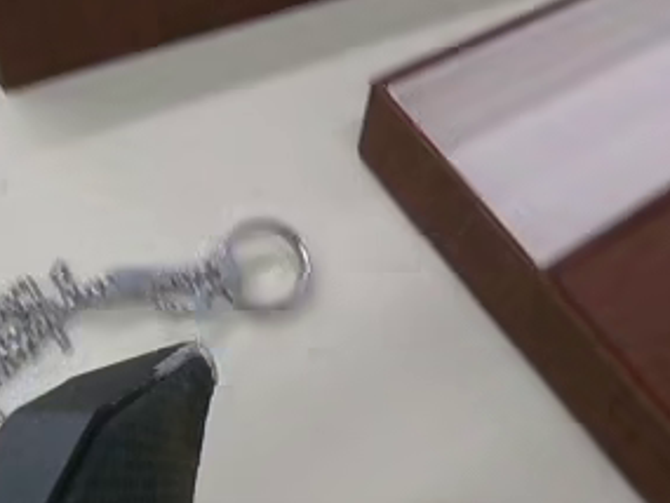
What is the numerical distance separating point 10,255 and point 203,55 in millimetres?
75

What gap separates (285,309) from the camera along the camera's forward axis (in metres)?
0.218

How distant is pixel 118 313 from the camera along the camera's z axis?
0.213 metres

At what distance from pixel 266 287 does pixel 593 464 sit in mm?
87

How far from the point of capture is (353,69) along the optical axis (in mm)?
259

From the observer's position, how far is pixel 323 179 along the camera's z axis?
9.42 inches

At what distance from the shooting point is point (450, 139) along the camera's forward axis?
24.2 cm

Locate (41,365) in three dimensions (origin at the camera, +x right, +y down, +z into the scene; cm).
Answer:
(-6.2, 2.5, 20.4)

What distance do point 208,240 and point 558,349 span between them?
87 mm

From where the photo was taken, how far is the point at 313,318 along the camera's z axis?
219 millimetres

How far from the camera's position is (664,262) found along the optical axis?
0.206m

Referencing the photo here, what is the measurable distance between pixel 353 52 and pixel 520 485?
129mm

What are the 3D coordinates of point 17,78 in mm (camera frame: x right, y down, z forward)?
(-77, -42, 240)

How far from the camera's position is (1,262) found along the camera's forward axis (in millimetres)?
217

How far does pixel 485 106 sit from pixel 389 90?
3.7 cm

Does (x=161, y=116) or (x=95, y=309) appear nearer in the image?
(x=95, y=309)

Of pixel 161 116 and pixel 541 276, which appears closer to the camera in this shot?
pixel 541 276

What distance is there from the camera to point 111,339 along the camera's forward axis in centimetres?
20.9

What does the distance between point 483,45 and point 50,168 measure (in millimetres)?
110

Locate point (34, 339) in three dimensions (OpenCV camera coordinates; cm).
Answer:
(-6.4, 1.9, 20.7)
